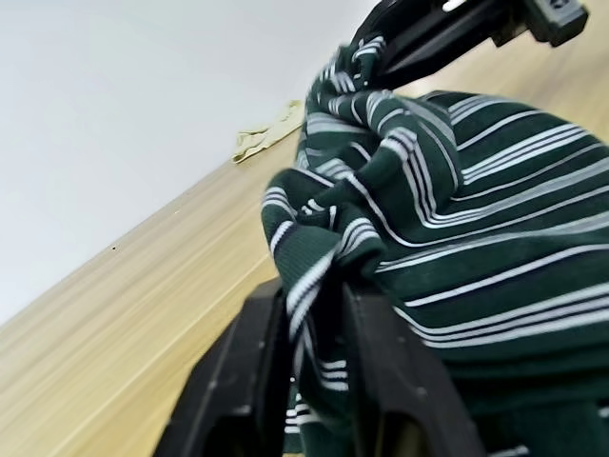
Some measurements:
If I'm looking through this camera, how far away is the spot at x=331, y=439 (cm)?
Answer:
8.5 centimetres
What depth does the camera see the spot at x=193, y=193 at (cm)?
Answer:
57.7 centimetres
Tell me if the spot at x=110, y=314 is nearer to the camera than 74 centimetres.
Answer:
Yes
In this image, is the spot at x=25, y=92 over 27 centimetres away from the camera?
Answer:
Yes
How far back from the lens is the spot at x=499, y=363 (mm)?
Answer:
97 millimetres
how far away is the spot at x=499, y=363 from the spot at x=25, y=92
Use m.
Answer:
0.647 metres
